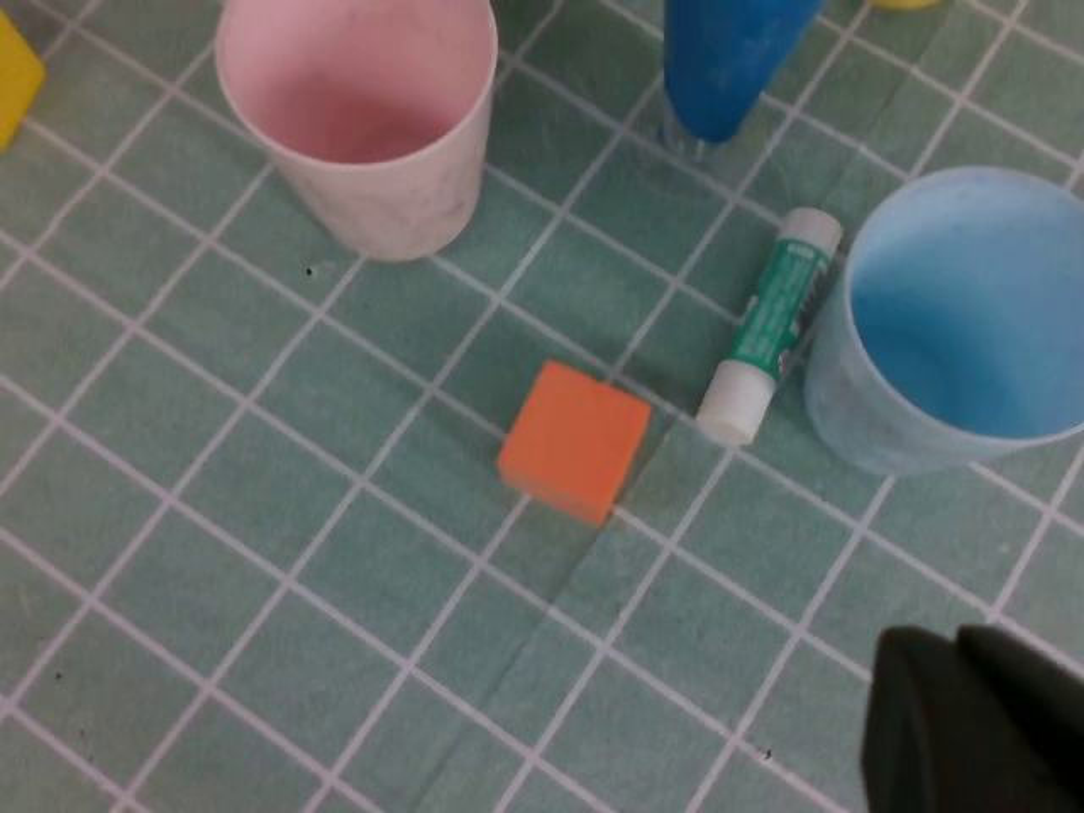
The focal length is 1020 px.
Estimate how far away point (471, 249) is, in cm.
37.8
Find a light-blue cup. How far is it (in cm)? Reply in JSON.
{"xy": [957, 339], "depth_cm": 36.7}
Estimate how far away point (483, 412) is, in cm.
36.2
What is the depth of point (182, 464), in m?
0.354
